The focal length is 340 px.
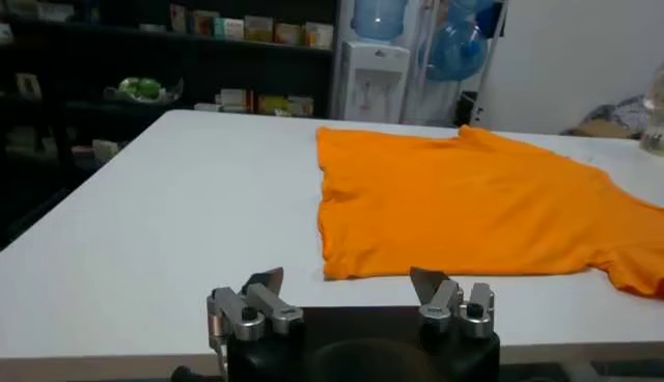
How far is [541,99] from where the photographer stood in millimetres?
2156

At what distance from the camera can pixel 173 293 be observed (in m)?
0.30

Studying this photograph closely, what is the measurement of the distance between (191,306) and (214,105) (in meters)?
1.73

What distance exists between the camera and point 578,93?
2.16 metres

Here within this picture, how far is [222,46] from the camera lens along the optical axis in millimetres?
1878

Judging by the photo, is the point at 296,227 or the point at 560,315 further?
the point at 296,227

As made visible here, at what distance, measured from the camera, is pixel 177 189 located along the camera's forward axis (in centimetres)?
45.3

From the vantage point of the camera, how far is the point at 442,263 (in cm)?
36.7

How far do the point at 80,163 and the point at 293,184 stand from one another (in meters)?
1.87

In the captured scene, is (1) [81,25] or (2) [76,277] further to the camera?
(1) [81,25]

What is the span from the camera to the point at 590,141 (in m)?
0.84

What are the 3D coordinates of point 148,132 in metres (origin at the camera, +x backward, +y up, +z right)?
(-0.619, 0.116, -0.334)

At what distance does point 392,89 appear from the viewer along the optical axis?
170.6cm

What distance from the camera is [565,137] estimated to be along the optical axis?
849mm

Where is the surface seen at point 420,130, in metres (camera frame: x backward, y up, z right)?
(-0.785, 0.152, 0.203)

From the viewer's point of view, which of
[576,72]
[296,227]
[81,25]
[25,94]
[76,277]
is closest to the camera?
[76,277]

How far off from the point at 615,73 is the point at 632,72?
109 millimetres

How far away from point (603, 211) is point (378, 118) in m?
1.36

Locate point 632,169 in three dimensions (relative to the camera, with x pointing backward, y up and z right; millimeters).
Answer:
(-689, 54, 610)

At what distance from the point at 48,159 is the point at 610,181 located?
8.006 ft

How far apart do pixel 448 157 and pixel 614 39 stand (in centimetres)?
218.5

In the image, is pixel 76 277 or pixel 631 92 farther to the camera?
pixel 631 92

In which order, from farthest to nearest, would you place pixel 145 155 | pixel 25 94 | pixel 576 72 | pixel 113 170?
pixel 576 72 → pixel 25 94 → pixel 145 155 → pixel 113 170
